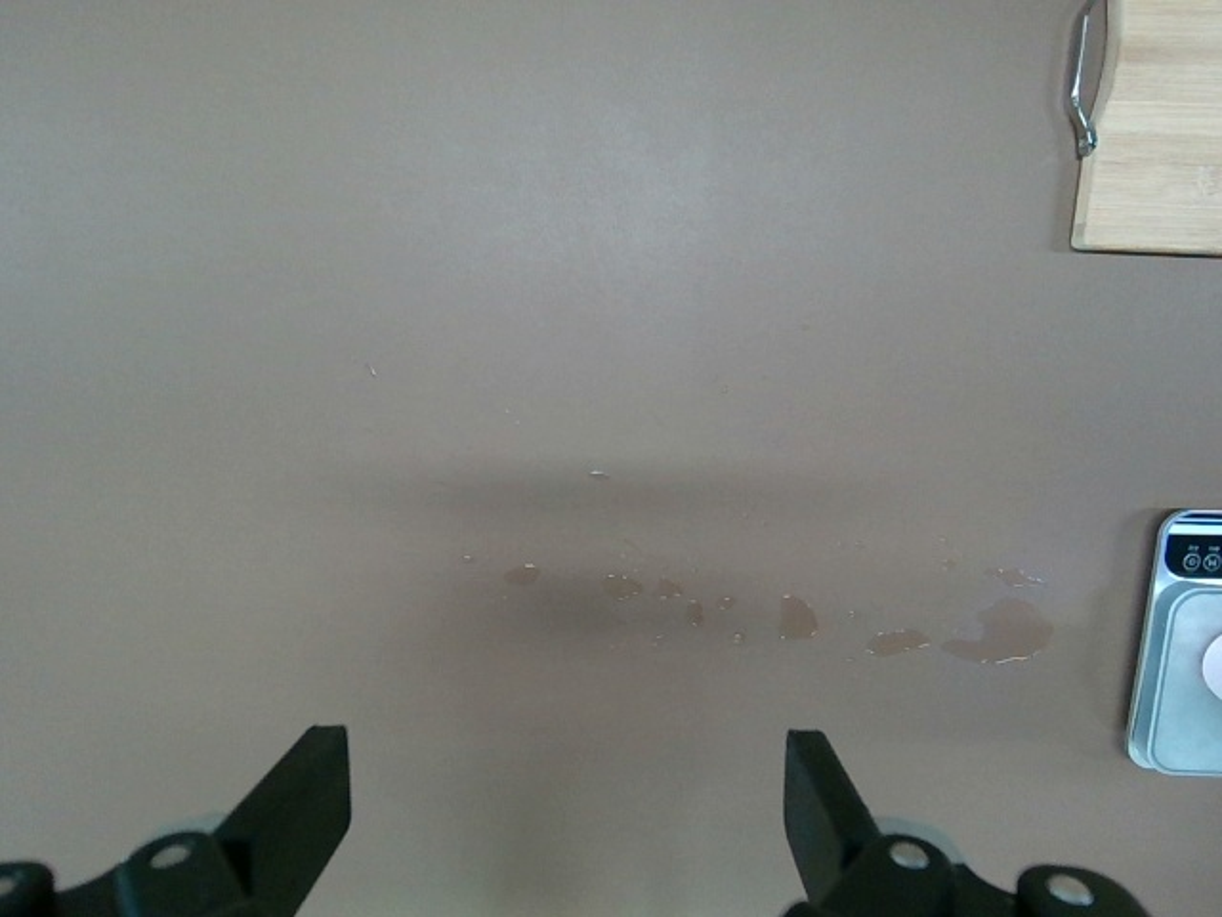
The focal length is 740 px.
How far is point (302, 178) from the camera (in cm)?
50.6
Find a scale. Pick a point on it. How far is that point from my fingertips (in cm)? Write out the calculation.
Where the fingertips would meet: at (570, 746), depth ≈ 16.4 cm
Scale: at (1175, 669), depth ≈ 52.8 cm
Ahead = object depth - fingertip depth = 52.8 - 16.4 = 36.4 cm
Right of the fingertips ≈ 41.2 cm
Down from the fingertips ≈ 8.4 cm
Distance = √(ahead² + right² + down²) = √(36.4² + 41.2² + 8.4²) = 55.6 cm
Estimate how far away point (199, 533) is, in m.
0.557
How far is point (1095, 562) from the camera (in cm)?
54.8
